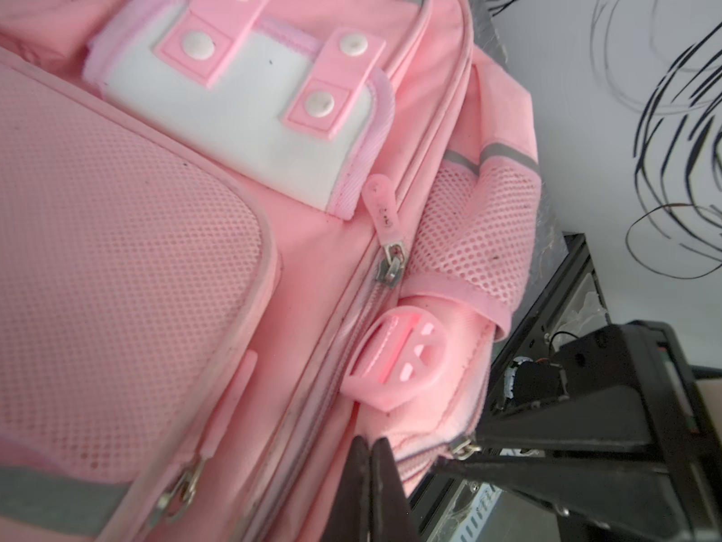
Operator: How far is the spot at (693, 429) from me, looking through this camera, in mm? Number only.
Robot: 105
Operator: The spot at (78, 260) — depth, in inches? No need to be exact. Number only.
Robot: 4
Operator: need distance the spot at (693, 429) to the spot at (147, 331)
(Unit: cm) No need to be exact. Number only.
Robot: 19
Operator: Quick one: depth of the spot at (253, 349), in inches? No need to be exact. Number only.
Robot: 4
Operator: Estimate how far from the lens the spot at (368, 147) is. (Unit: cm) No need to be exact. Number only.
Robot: 13
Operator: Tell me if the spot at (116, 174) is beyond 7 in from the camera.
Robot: no
